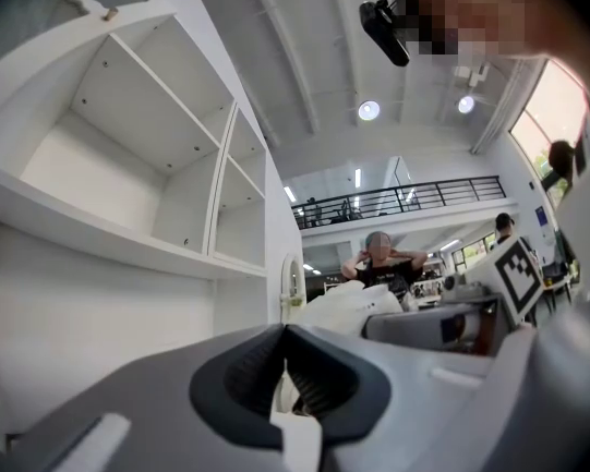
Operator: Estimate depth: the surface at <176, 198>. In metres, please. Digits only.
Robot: 0.398
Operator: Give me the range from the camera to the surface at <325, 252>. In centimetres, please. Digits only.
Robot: 541.2
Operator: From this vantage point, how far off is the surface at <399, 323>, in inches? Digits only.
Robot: 4.2
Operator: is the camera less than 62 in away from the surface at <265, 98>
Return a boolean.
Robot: false
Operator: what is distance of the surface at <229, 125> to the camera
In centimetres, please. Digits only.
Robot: 46.7
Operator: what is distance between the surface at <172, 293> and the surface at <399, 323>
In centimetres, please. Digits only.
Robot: 57.4
